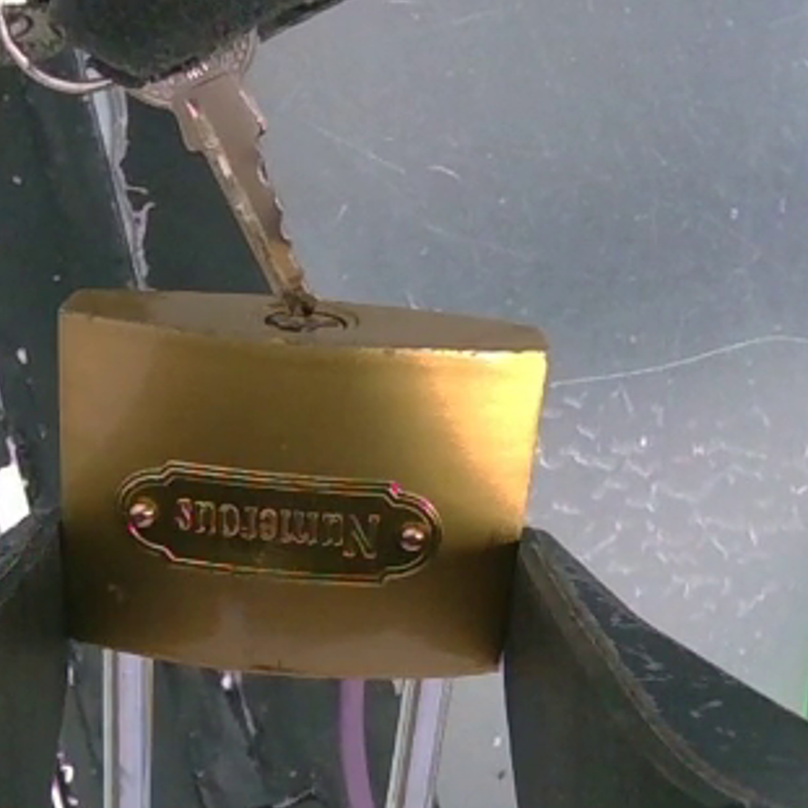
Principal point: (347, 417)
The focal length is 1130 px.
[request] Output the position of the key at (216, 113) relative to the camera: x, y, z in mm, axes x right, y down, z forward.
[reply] (-14, -33, 123)
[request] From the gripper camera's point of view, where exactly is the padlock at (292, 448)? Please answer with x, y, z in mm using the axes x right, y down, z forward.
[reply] (-6, 4, 129)
